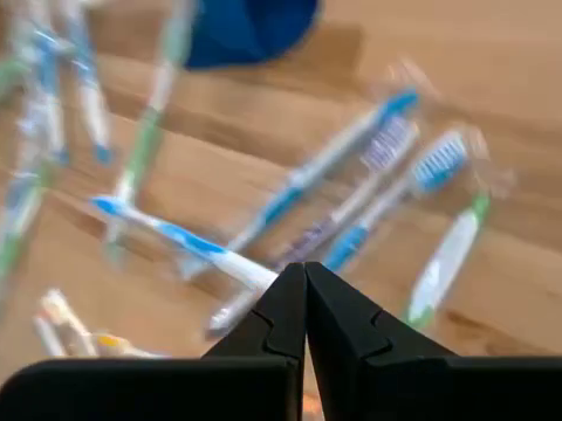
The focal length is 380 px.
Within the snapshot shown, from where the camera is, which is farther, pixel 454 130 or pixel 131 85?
pixel 131 85

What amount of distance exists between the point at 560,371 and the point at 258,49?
0.228m

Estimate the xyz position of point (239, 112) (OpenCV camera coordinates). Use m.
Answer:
(-0.027, -0.064, 0.247)

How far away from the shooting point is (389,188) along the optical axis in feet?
0.666

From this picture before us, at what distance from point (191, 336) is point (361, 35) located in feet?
0.726

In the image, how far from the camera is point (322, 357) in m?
0.082

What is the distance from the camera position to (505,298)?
179 mm

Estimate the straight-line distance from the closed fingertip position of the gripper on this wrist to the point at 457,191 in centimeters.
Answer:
11.6

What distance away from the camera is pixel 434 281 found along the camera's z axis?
7.50 inches

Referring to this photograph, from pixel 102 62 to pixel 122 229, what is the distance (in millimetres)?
140

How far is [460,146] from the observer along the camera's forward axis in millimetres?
185

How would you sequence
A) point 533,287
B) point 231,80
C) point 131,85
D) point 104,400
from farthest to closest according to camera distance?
1. point 131,85
2. point 231,80
3. point 533,287
4. point 104,400

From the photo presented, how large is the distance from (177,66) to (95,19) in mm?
108

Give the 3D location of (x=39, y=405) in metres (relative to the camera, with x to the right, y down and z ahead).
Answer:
(-0.023, 0.018, 0.034)

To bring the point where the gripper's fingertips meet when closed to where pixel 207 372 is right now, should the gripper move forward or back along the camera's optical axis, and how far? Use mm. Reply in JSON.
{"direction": "back", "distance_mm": 76}

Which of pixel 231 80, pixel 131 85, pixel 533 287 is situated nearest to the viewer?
pixel 533 287

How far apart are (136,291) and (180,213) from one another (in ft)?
0.247

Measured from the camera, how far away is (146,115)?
0.284 m

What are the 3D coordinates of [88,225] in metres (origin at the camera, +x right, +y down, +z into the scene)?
(-0.162, 0.012, 0.314)

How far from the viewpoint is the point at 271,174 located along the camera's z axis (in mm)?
236

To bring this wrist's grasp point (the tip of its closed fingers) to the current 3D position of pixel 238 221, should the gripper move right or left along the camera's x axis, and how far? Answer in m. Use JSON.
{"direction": "left", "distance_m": 0.036}

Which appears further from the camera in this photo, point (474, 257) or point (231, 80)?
point (231, 80)

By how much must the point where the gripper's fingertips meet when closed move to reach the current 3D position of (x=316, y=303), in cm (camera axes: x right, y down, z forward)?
(-0.1, 0.2, -2.6)

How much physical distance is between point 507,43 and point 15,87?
0.415 meters

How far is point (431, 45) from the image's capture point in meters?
0.195

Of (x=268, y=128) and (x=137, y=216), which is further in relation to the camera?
(x=137, y=216)

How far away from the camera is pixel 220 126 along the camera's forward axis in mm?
254
